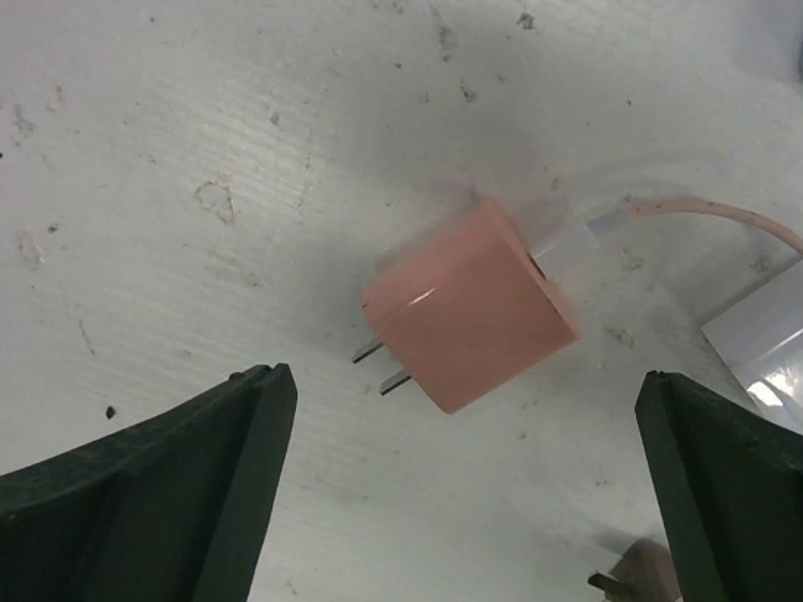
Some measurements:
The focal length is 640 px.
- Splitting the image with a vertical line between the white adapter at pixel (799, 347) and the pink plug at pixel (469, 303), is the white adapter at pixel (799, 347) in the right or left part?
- right
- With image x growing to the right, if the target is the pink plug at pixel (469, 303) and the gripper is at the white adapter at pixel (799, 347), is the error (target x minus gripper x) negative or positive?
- negative
